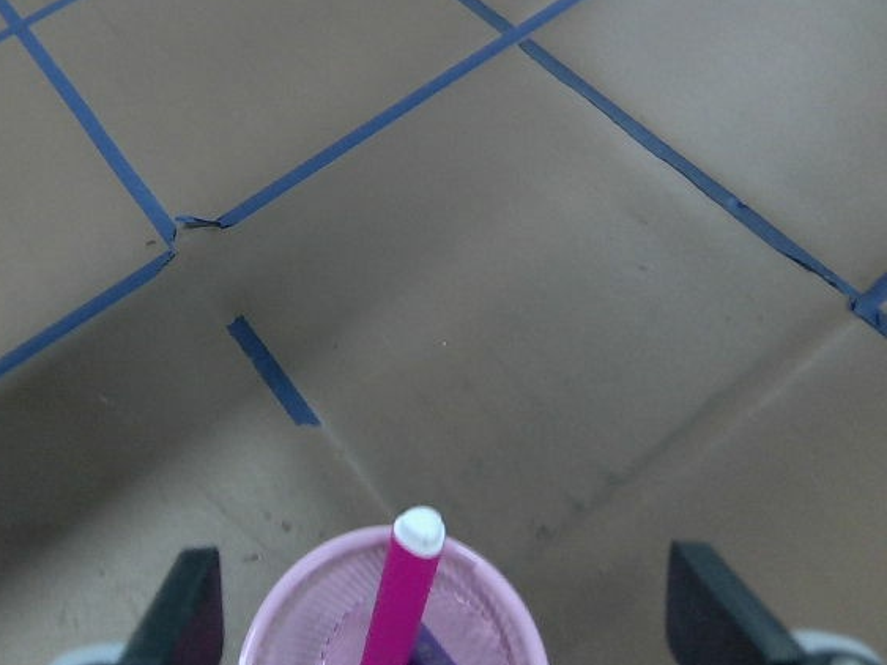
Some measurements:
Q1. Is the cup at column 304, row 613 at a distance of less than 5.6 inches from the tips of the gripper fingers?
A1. Yes.

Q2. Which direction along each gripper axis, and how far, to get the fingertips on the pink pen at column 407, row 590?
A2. 0.2 inches to the left; 1.2 inches down; 1.9 inches forward.

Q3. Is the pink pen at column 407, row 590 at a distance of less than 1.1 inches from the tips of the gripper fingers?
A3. No.

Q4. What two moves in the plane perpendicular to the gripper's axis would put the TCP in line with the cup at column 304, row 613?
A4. 1.5 inches to the left; 1.9 inches down.

